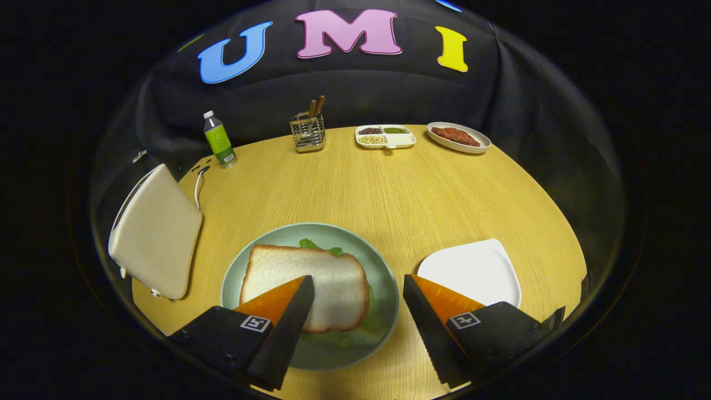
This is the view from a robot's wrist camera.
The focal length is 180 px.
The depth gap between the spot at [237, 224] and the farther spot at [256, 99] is 0.184 metres.
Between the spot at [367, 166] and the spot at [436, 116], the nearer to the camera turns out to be the spot at [367, 166].
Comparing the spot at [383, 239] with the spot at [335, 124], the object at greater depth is the spot at [335, 124].
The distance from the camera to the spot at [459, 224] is 0.245 metres.
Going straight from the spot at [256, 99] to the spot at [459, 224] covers 0.718 metres.
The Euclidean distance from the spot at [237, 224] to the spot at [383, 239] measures 0.246 metres.
